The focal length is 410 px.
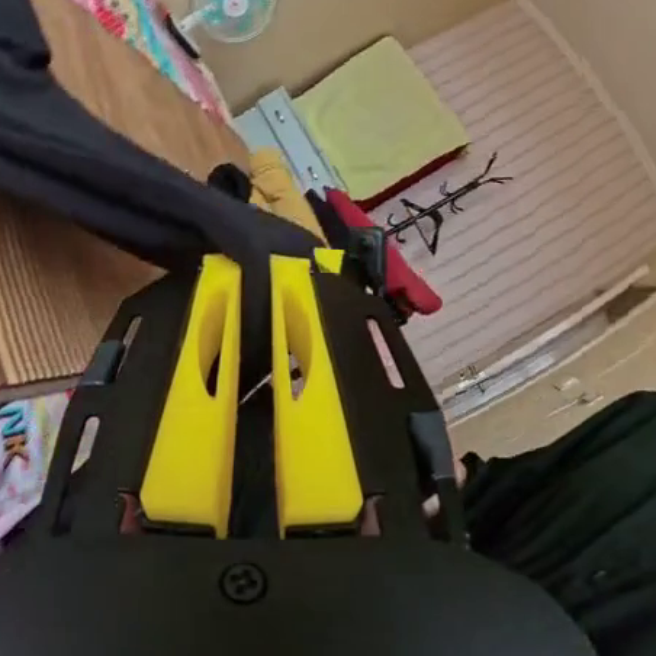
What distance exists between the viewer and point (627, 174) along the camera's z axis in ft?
8.903

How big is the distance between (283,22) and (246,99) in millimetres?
659

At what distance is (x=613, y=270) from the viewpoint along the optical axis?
2793 mm

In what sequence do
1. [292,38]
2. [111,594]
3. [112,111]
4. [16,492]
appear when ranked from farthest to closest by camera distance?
[292,38] → [112,111] → [16,492] → [111,594]

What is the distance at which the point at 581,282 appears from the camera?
2825mm

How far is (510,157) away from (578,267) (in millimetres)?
969

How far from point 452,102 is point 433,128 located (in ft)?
1.775

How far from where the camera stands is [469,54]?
274.1 cm

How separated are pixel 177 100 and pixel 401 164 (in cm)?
187.6

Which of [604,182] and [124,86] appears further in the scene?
[604,182]

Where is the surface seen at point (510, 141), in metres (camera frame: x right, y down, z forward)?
(1.432, -1.348, 2.779)

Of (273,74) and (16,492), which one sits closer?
(16,492)

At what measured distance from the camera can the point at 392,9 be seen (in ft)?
7.319

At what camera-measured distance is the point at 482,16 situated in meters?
2.689

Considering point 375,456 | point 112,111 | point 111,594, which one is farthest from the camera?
point 112,111

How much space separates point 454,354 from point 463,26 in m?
2.623

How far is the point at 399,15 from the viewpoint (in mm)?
2325

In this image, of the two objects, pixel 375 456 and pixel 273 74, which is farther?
pixel 273 74

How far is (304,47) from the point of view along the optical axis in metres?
2.216

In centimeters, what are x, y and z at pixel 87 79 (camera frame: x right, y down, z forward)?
(-43.0, -44.8, 56.9)

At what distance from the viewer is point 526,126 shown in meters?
2.755

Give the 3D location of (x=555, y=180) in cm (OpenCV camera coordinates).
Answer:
(176.6, -104.1, 277.2)

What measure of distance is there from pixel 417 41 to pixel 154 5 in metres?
2.288
